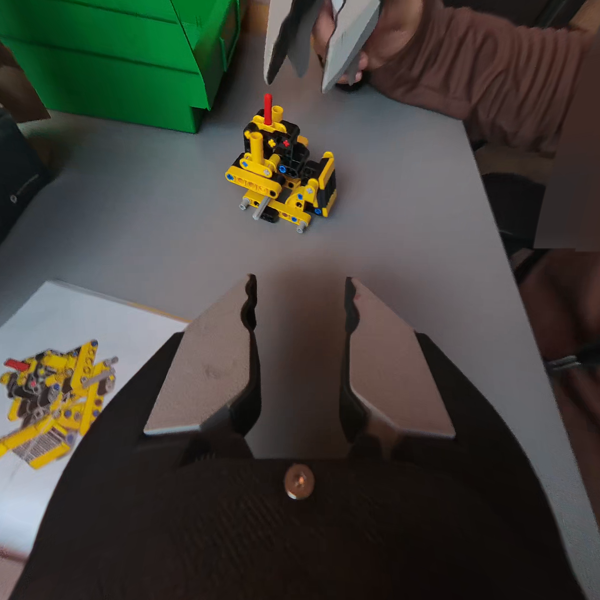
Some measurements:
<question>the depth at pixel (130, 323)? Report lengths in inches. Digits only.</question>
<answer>6.2</answer>
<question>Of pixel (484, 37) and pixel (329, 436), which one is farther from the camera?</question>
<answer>pixel (484, 37)</answer>
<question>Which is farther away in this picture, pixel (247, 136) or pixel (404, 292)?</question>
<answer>pixel (404, 292)</answer>
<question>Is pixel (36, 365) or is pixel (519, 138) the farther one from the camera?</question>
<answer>pixel (519, 138)</answer>
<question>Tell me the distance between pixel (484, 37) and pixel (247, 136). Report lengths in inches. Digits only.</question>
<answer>11.5</answer>
